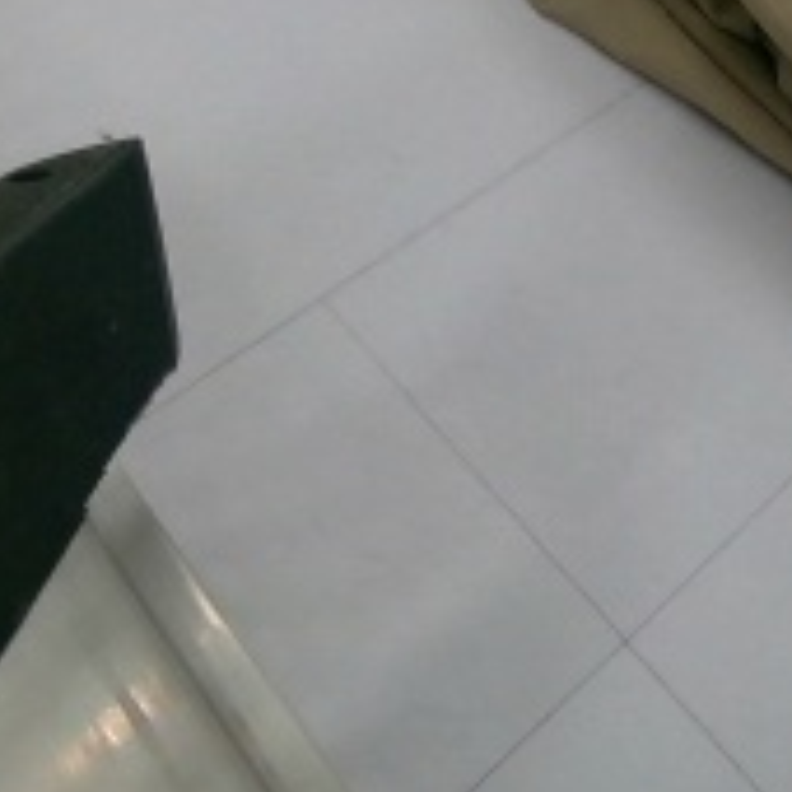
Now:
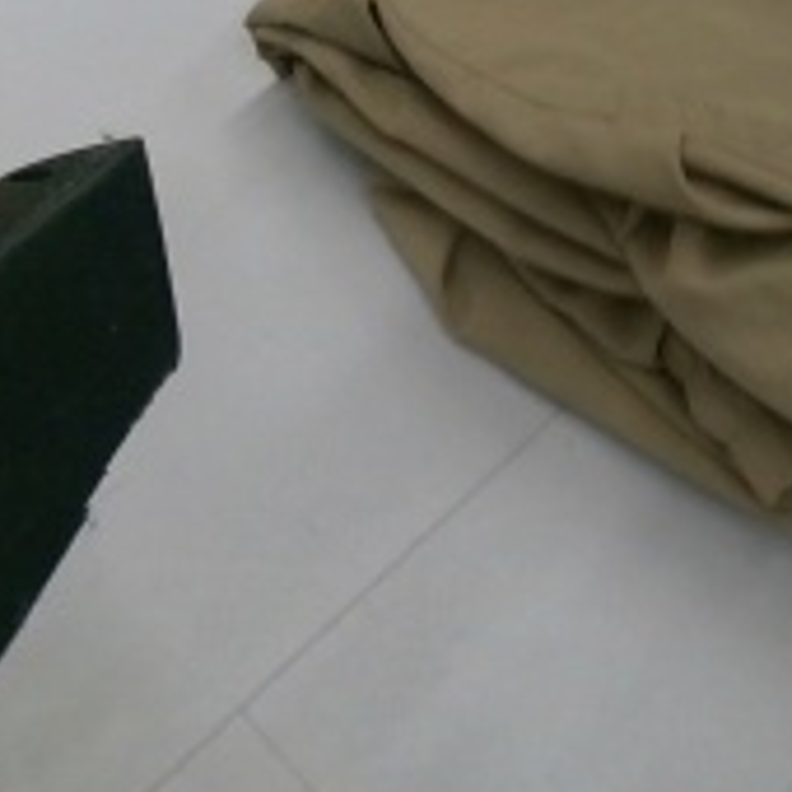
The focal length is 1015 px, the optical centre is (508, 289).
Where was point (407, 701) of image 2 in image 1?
[480, 306]
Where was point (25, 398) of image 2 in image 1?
on the gripper
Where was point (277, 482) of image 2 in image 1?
[363, 118]
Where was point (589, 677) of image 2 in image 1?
[656, 304]
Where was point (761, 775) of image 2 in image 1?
out of view
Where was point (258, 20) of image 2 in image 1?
out of view
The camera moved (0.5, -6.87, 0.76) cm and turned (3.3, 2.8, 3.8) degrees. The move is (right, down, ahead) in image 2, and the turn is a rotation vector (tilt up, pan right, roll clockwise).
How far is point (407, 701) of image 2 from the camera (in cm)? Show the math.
In image 1: (480, 306)
Lens distortion: small
Without the rotation = (480, 306) rotated by (-3.3, -2.8, -3.8) degrees = (433, 368)
Disparity in y = 368 − 701 = -333 px
Pixels from centre = 368 − 289 = 79 px
Depth = (focal length × move down − pixels from centre × move ahead) ÷ disparity = (1015 × (-6.87) − 79 × 0.76) ÷ (-333) = (-6973.05 − 60.04) ÷ (-333) = -7033.09 ÷ (-333) = 21.1 cm
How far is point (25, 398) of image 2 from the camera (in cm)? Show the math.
In image 1: it moves with the camera, so can't triangulate
Depth ≈ 7.8 cm
